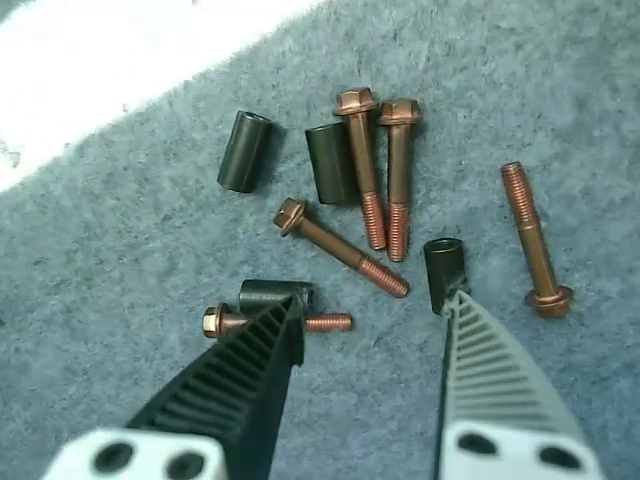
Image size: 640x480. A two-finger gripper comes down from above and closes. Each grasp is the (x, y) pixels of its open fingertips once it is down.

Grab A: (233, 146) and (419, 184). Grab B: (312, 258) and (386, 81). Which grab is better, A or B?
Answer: B

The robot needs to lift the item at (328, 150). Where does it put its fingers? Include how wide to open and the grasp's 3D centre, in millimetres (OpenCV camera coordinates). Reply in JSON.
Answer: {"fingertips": [[329, 264], [406, 88]], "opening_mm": 90, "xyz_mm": [22, -28, 214]}

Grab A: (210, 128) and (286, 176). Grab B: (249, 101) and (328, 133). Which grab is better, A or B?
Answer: A

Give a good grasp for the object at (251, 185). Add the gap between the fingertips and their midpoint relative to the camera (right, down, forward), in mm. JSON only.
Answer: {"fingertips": [[209, 138], [286, 166]], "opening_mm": 39, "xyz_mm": [-34, -42, 215]}

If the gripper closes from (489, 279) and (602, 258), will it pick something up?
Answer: Yes

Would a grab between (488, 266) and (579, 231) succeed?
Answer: Yes

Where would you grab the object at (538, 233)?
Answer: [[493, 246], [566, 228]]

